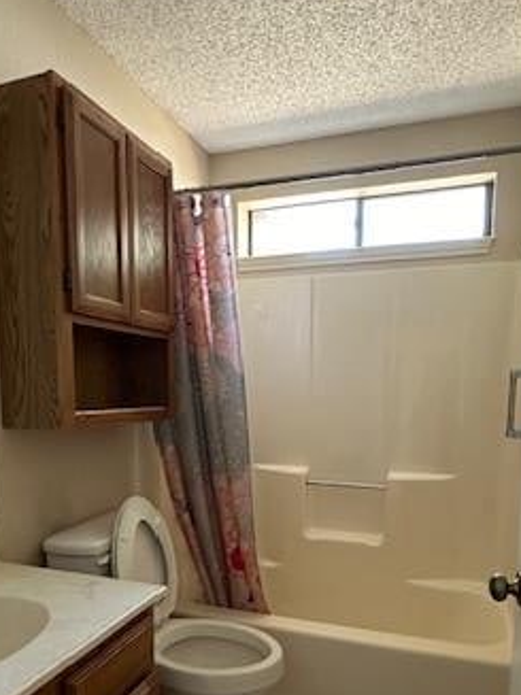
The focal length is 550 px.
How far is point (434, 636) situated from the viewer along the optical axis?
231 cm

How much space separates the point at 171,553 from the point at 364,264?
1.63m

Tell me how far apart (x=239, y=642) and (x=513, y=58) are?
2.27 meters

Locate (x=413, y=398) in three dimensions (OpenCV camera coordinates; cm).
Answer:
(71, 26, 257)

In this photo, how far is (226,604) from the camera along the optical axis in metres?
2.11

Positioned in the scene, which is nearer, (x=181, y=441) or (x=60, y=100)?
(x=60, y=100)

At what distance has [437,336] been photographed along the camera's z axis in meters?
2.57

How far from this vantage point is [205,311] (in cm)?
218

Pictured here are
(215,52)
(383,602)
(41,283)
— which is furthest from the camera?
(383,602)

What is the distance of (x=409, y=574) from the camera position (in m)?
2.42

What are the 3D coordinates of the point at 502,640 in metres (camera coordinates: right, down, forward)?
(0.95, 1.16, 2.01)

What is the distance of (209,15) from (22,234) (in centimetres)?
92

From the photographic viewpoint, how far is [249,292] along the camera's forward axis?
2.84m

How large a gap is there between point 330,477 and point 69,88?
1.89m

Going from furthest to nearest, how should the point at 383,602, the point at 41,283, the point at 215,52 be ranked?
the point at 383,602
the point at 215,52
the point at 41,283

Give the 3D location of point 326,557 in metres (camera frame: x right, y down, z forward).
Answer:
(0.32, 1.04, 2.53)

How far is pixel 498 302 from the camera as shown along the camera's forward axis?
2.50 meters

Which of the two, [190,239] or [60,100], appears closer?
[60,100]

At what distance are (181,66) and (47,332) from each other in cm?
119

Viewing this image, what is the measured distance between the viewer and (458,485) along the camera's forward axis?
2.44m

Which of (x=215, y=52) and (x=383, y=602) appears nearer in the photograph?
(x=215, y=52)

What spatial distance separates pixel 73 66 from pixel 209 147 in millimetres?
1003

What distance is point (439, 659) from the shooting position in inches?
68.7
